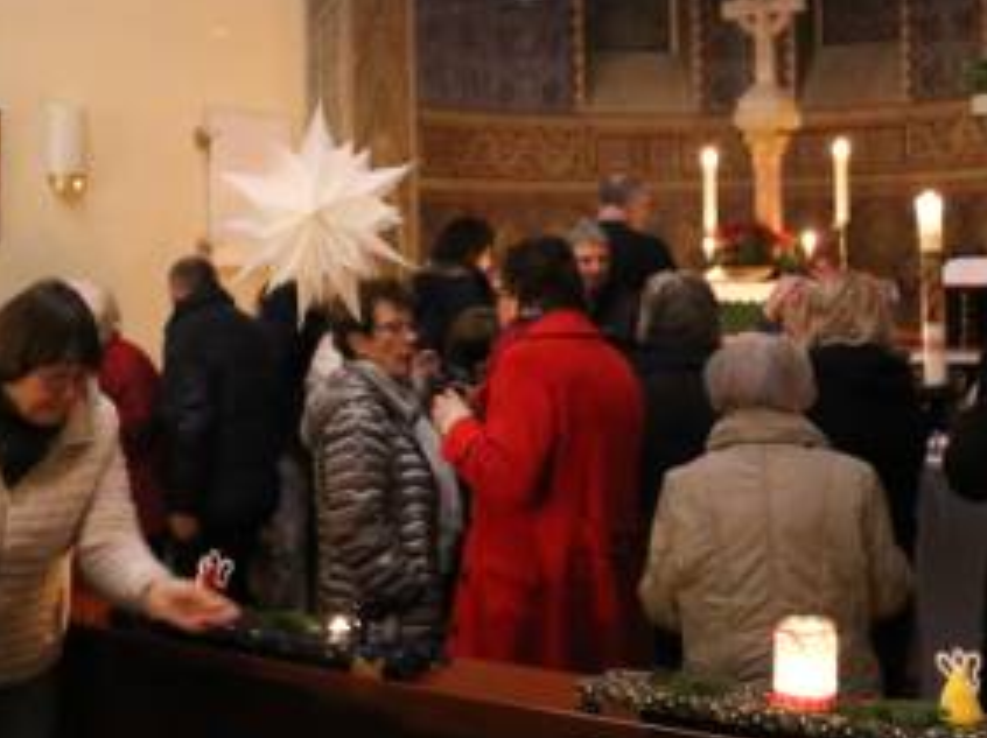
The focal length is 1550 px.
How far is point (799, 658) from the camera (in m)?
2.674
